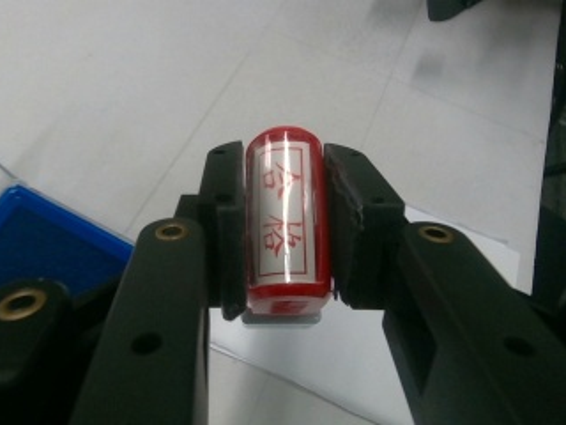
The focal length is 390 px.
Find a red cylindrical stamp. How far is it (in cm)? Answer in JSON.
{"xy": [285, 197], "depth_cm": 10.2}
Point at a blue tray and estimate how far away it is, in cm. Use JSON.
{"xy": [29, 241], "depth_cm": 17.1}
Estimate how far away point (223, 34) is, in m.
0.263
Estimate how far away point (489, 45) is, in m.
0.287
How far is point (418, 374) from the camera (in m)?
0.071
